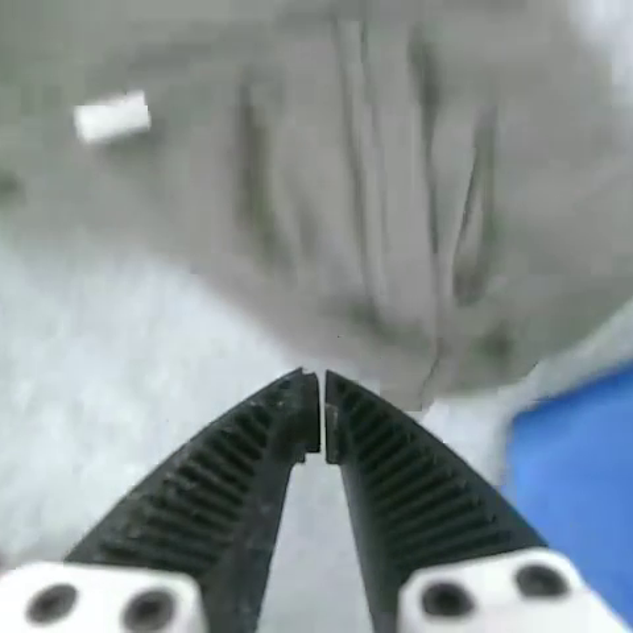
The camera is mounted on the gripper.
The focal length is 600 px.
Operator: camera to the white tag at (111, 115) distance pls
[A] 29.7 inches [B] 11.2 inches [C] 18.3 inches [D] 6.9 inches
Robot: [D]
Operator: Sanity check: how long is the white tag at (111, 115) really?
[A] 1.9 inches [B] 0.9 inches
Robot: [B]
